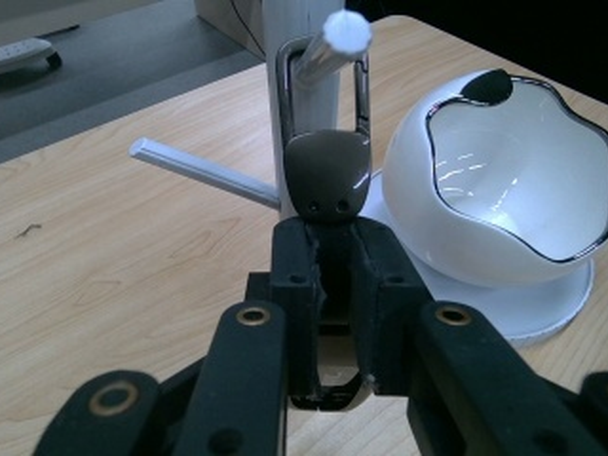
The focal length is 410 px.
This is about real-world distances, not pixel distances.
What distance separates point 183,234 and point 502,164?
23.8cm

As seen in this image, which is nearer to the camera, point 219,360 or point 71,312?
point 219,360

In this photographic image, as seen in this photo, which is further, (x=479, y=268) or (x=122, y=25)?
(x=122, y=25)

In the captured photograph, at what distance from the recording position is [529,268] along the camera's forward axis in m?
0.218

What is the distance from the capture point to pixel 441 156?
29.1cm

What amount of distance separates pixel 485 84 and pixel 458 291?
0.126 meters

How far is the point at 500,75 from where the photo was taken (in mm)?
237

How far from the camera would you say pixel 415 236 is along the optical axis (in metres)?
0.239

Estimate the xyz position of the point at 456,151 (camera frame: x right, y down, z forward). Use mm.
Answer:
(106, -54, 292)

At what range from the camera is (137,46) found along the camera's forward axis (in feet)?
5.532

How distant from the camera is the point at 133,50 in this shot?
5.456 feet

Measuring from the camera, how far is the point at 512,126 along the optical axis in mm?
283

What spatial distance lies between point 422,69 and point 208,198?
0.296 metres

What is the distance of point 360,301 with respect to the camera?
9.2cm

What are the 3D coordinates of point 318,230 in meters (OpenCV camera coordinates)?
(0.004, 0.001, 0.111)

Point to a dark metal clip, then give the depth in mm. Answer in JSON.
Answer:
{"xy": [325, 179], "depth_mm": 109}

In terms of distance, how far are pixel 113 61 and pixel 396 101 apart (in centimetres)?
154.7

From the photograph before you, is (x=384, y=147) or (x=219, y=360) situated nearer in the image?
(x=219, y=360)
